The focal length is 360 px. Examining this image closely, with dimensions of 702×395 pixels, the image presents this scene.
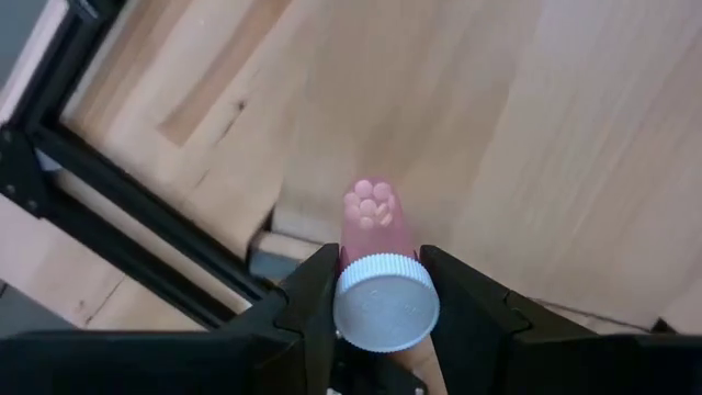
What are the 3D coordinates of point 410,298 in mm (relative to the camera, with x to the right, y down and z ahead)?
(15, 25, 90)

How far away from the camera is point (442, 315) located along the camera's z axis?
8.3 cm

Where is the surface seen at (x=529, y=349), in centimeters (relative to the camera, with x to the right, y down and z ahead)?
(2.6, 2.2, 5.2)

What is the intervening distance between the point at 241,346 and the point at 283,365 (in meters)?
0.012

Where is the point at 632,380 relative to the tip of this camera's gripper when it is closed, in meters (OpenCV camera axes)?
(0.019, 0.000, -0.073)

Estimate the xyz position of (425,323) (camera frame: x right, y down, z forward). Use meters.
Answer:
(0.019, 0.032, 0.093)

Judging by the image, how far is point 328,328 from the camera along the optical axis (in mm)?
78

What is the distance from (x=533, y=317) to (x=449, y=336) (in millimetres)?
23

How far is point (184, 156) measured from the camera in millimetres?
233

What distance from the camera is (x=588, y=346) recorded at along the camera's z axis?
0.134ft

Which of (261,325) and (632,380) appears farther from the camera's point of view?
(261,325)

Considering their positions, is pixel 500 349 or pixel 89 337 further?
pixel 500 349

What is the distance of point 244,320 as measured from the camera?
6.1 cm

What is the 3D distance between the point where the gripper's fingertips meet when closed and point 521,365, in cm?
5.8

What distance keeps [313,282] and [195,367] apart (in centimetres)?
4.3

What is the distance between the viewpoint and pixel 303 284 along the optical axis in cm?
7.5

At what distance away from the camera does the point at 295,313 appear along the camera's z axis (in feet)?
0.207

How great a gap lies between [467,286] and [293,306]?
36 mm

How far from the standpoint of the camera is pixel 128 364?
0.034 meters

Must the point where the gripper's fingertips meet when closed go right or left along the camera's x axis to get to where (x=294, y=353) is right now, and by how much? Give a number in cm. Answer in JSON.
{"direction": "left", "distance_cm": 1.8}

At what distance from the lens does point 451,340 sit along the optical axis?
0.259ft

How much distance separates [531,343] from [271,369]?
0.037 meters
